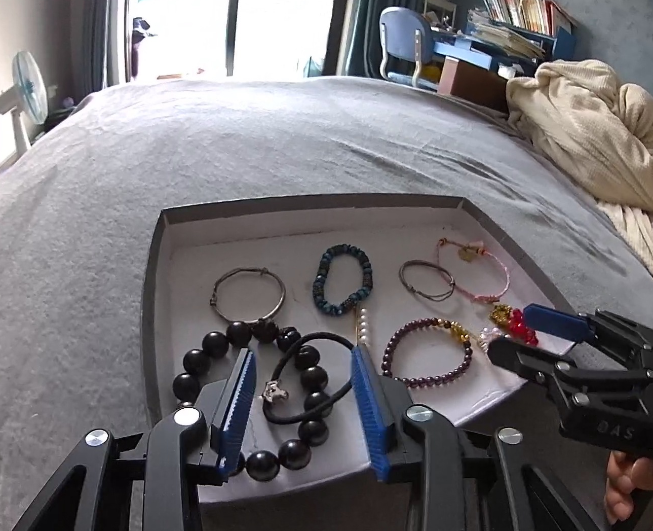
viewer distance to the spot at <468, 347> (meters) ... 0.194
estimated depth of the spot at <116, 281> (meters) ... 0.184
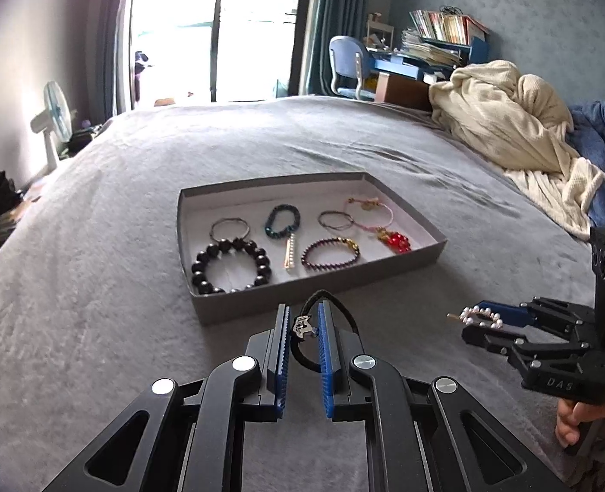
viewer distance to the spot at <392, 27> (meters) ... 1.781
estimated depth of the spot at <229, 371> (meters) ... 0.074
